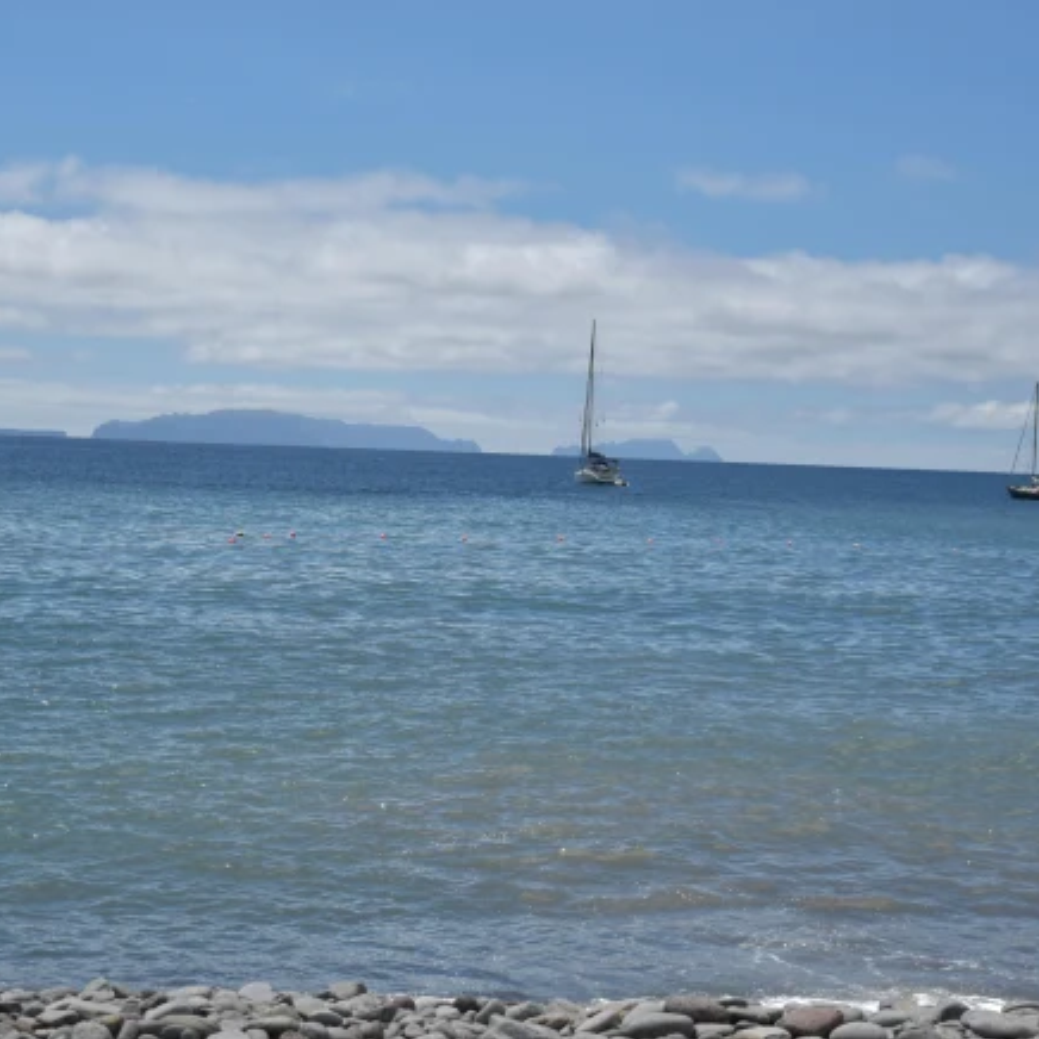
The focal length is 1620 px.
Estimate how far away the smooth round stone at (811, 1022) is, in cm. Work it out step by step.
Edge pixels: (778, 1021), (845, 1019)
Physical size ≈ 34.5 cm
Size in pixels = √((845 − 778)² + (1021 − 1019)²) = 67 px
Distance from the camera = focal length × physical size / size in pixels = 1620 × 34.5 / 67 = 834.2 cm
